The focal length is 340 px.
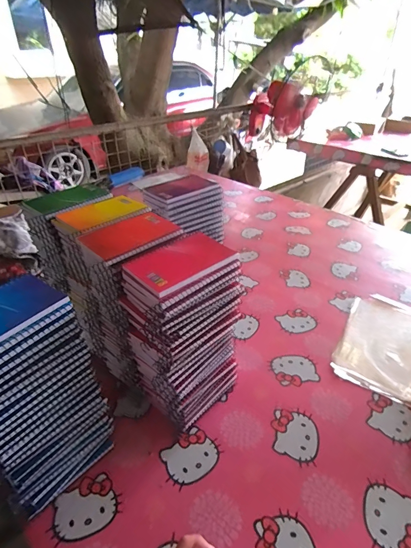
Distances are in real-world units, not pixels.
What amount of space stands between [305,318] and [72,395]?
51.5 cm

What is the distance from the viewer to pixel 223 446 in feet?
1.72

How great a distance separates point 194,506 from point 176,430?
106 mm

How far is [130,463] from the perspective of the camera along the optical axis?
1.647 ft

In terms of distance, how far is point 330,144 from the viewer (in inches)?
88.42

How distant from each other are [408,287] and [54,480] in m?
0.86

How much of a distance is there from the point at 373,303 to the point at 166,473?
0.59 meters

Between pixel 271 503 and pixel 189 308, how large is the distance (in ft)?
0.95

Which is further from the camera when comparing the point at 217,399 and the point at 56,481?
the point at 217,399

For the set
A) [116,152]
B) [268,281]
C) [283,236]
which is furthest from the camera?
[116,152]

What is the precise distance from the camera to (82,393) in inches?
17.47

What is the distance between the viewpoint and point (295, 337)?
2.353 ft

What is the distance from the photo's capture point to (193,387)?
20.21 inches

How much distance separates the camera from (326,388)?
61.1 cm

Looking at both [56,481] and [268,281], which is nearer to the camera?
[56,481]

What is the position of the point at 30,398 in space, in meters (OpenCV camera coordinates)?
(-0.194, 0.138, 0.379)

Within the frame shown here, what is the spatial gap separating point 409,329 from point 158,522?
0.60 metres

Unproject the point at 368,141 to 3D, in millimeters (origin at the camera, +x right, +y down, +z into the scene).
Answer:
(1127, -914, 2360)

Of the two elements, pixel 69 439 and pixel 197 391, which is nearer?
pixel 69 439

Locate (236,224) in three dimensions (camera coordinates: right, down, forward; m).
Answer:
(0.107, -0.173, 1.195)

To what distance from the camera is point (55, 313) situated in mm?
370

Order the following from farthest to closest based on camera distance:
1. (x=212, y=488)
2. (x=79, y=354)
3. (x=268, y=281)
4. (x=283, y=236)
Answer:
(x=283, y=236), (x=268, y=281), (x=212, y=488), (x=79, y=354)

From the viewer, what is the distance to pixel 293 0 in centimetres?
218.9
